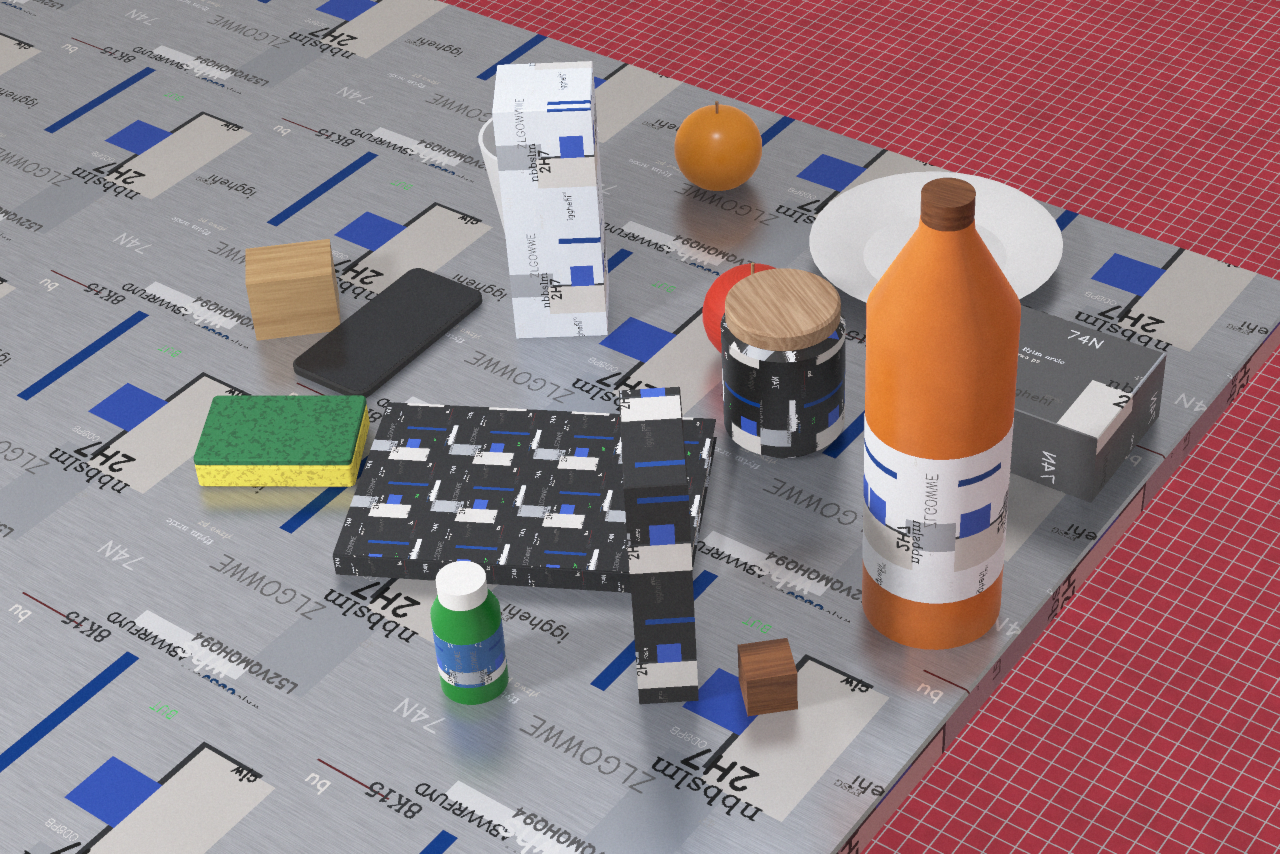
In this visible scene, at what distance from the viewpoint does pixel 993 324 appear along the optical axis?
4.156 feet

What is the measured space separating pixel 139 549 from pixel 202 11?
0.744 metres

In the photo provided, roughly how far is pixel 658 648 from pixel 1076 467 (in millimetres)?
329

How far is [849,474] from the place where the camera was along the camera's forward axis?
1543 mm

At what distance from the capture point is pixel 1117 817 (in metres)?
2.445

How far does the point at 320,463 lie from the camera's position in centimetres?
154.5

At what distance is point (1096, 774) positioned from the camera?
2493 mm

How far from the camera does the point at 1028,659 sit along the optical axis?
2.634 metres

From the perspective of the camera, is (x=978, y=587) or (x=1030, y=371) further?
(x=1030, y=371)

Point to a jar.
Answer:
(783,363)

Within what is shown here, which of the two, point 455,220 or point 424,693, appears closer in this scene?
point 424,693

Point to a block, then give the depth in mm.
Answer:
[292,289], 1672 mm

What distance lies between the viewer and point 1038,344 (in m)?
1.553

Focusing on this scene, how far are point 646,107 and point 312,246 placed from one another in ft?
1.199

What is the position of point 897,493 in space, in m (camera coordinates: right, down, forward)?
(0.153, 0.039, 1.341)

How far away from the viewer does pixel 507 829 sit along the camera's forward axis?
51.78 inches

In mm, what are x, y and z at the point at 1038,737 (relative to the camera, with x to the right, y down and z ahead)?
(447, 348, 2540)

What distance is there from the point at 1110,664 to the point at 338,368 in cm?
127.6

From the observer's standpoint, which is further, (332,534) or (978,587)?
(332,534)
